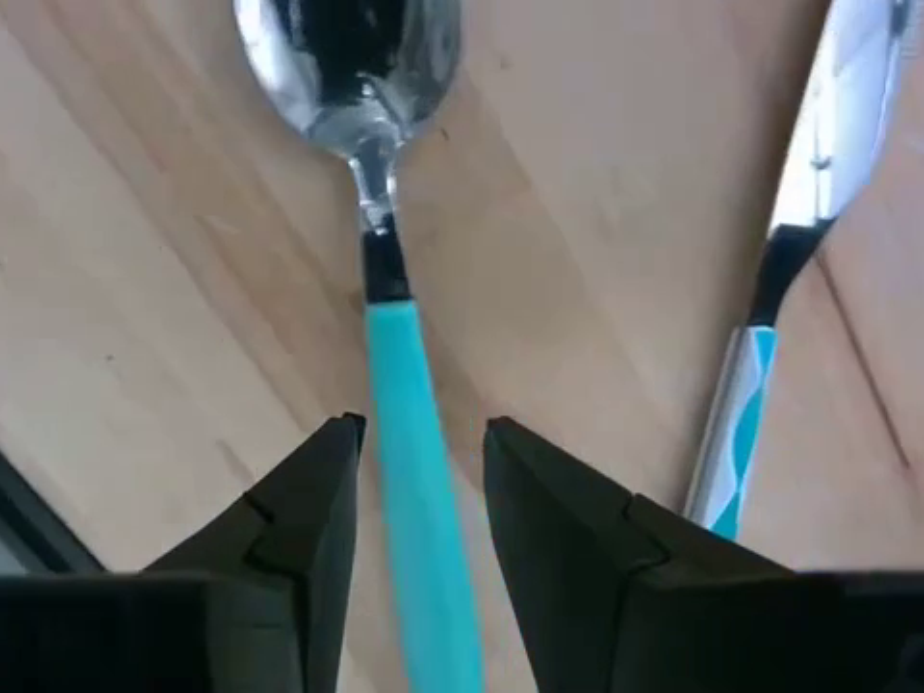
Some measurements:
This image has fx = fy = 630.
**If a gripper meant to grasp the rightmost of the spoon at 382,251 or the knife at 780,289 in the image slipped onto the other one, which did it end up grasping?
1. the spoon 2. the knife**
1

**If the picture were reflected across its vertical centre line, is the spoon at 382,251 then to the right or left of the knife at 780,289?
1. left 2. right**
2

